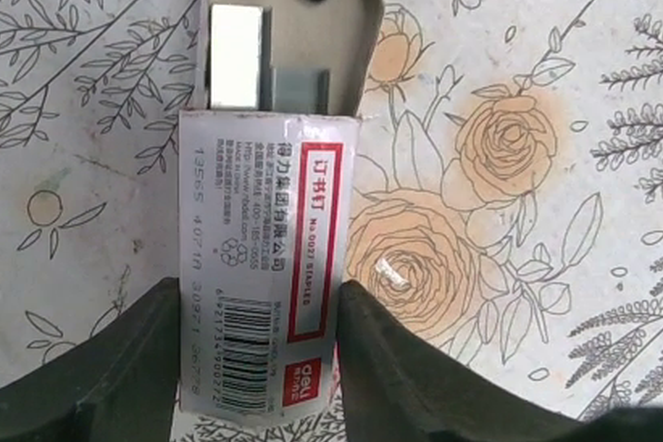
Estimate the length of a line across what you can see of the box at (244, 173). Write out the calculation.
True size: about 3.6 cm
Edges: (180, 165), (350, 187)
Size in the image = sqrt((350 - 180)^2 + (187 - 165)^2) = 171 px
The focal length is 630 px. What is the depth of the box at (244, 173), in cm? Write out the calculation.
Depth = focal length * true size / size in the image = 630 * 3.6 / 171 = 13.3 cm
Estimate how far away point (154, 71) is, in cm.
14.7
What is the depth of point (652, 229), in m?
0.17
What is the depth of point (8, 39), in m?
0.14
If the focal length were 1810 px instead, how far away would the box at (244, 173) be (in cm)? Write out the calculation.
Depth = focal length * true size / size in the image = 1810 * 3.6 / 171 = 38.1 cm
